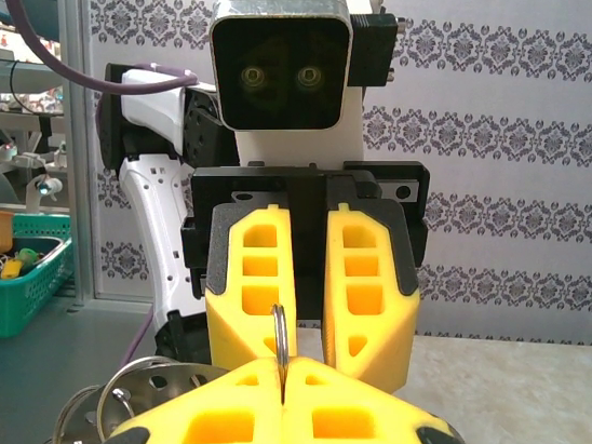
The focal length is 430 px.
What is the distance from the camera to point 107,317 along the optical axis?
2.263ft

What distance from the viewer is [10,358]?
1.843ft

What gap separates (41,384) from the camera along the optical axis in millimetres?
520

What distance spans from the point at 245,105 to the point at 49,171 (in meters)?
1.141

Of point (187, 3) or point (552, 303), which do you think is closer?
point (187, 3)

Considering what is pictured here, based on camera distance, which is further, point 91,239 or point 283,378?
point 91,239

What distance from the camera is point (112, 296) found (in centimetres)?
74.8

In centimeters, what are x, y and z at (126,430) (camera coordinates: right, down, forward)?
(-2.6, 3.2, 6.4)

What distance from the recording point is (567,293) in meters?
0.800

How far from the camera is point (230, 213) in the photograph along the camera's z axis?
14.8 centimetres

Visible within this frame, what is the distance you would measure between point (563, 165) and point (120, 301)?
801 mm

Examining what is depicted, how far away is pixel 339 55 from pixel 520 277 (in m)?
0.777

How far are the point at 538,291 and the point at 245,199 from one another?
0.802 m

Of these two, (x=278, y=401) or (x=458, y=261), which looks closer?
(x=278, y=401)

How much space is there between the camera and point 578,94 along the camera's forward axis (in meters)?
0.699

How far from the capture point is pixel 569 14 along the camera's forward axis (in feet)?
2.176

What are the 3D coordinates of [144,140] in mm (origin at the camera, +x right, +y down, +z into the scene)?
(-171, -91, 471)
